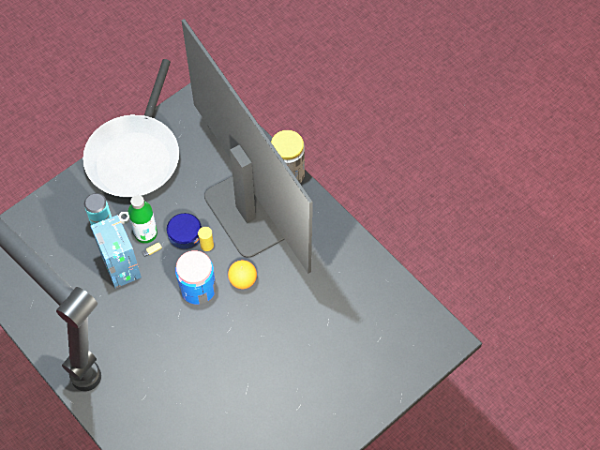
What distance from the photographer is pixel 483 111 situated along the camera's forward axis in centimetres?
393.1

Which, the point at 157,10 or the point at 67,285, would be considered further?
the point at 157,10

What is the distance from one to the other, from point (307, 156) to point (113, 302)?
1367 millimetres

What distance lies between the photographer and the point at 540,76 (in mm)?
4001

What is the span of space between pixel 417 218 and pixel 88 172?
4.425ft

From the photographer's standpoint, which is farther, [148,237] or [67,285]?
[148,237]

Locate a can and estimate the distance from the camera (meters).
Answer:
[184,231], 2.681 meters

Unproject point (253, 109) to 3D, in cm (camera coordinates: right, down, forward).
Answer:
(-16.5, -41.2, 393.3)

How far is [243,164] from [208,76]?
211mm

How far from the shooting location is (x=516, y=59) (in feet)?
13.240

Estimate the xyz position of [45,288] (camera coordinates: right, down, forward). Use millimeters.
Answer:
(-481, 120, 2088)

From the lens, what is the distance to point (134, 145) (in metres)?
2.831

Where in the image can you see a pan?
(133, 150)

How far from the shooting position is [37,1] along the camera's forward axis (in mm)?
4157

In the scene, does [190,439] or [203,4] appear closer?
[190,439]

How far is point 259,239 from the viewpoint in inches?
106.27

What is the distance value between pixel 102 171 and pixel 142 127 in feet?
0.507

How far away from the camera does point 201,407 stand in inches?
98.86

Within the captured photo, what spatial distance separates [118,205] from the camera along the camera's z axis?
275.4 cm
